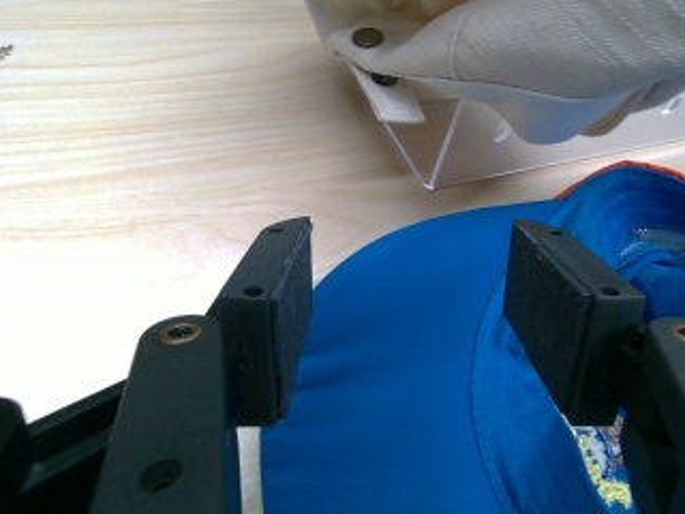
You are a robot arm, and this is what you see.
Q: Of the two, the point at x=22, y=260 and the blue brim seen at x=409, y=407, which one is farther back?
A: the point at x=22, y=260
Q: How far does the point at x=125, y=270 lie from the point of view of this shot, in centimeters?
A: about 17.3 centimeters
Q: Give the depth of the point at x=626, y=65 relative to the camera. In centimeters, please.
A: about 9.8 centimeters
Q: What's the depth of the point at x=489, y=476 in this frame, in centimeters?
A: about 14.1 centimeters
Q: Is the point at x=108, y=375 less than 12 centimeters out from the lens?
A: no
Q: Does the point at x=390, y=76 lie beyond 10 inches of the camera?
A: no
